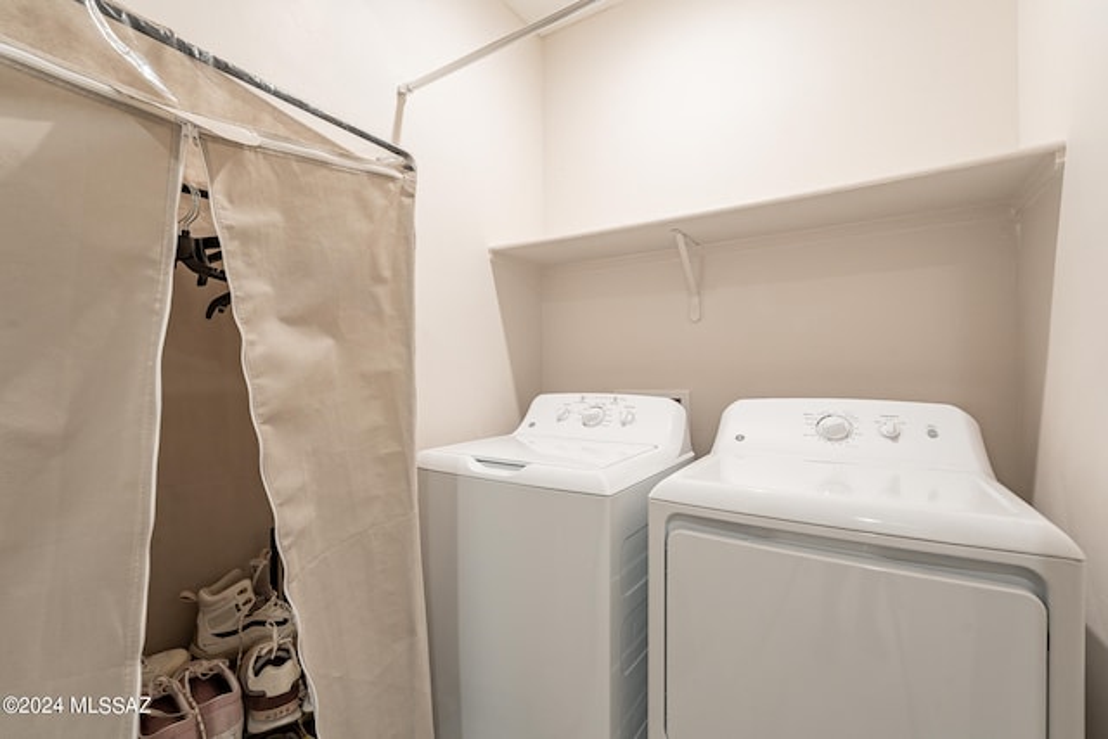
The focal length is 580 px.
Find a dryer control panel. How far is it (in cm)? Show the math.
Pixel: (852, 433)
Edges: (721, 423), (980, 440)
Size in the image = √((980 - 721)² + (440 - 423)²) = 260 px
True size ≈ 67.2 cm
Depth = focal length · true size / size in the image = 580 · 67.2 / 260 = 149.9 cm
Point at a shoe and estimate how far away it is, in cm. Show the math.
Pixel: (236, 616)
Edges: (196, 623), (289, 608)
Size in the image = √((289 - 196)² + (623 - 608)²) = 94 px
True size ≈ 20.7 cm
Depth = focal length · true size / size in the image = 580 · 20.7 / 94 = 127.7 cm
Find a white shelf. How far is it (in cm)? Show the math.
Pixel: (812, 212)
Edges: (496, 253), (1056, 170)
Size in the image = √((1056 - 496)² + (253 - 170)²) = 566 px
True size ≈ 158.6 cm
Depth = focal length · true size / size in the image = 580 · 158.6 / 566 = 162.5 cm
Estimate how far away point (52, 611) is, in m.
0.81
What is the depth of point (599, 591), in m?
1.28
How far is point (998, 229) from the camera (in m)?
1.61
